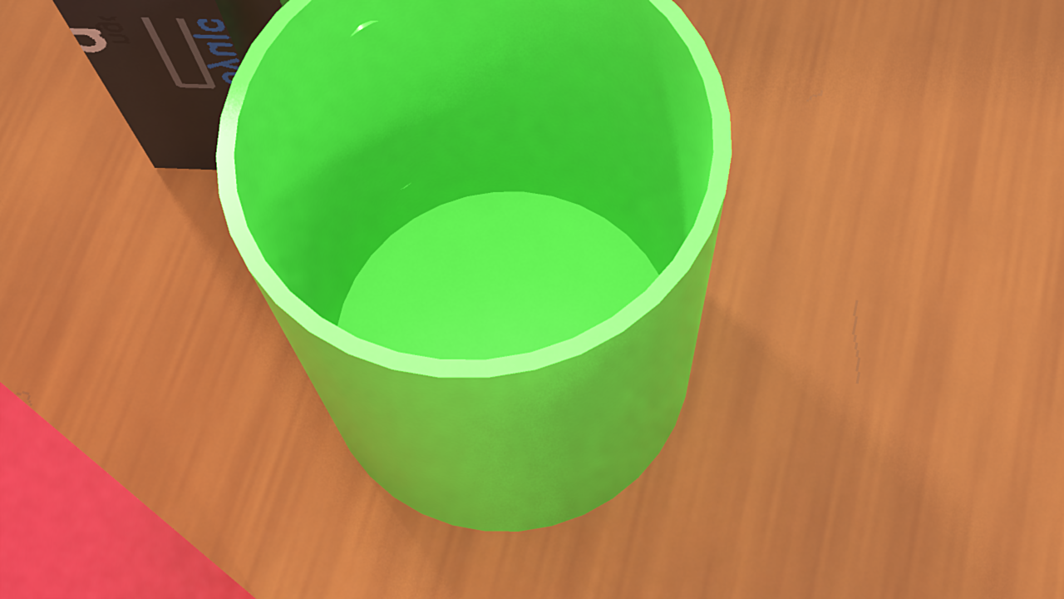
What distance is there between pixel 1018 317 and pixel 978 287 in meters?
0.012

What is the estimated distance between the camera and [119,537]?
0.722ft

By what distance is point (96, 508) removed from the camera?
0.210 m

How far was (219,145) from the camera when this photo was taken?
0.235 meters

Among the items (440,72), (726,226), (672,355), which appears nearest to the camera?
(672,355)

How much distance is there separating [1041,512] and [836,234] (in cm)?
8.0

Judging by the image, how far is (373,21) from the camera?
263 millimetres

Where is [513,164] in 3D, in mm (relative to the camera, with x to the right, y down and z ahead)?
(-4, -32, 328)

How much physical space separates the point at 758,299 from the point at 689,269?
11.2cm

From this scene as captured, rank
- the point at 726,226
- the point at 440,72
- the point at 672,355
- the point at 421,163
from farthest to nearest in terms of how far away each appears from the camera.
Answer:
1. the point at 726,226
2. the point at 421,163
3. the point at 440,72
4. the point at 672,355

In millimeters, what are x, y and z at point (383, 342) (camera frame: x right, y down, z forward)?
(-35, 10, 327)

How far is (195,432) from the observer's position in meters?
0.324

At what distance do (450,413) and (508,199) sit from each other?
4.56 inches

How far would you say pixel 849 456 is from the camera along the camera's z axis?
0.316m

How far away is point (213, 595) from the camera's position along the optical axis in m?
0.274

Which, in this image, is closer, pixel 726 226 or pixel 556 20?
pixel 556 20

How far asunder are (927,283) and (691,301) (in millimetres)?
111

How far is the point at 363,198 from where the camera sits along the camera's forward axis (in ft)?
1.027

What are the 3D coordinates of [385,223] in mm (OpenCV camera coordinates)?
(-35, -18, 331)

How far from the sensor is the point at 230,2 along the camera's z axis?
11.51 inches

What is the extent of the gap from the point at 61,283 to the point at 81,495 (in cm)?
15.0

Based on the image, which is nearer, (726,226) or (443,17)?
(443,17)

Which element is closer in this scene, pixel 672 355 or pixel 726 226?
pixel 672 355
